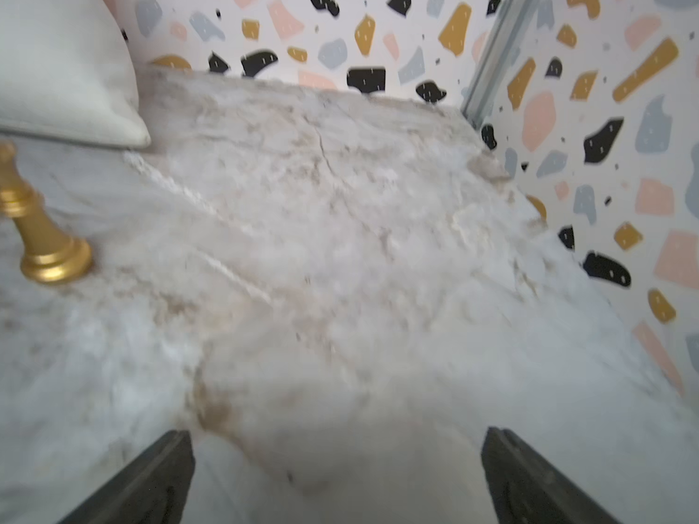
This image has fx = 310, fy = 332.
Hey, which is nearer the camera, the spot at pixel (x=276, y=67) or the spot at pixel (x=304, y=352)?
the spot at pixel (x=304, y=352)

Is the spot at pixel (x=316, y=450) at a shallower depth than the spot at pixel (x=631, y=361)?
yes

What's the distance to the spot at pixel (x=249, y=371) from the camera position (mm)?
154 mm

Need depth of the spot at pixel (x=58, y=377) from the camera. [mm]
135 mm

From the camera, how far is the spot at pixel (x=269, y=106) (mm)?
342 mm

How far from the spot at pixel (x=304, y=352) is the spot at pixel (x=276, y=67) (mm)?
386 mm

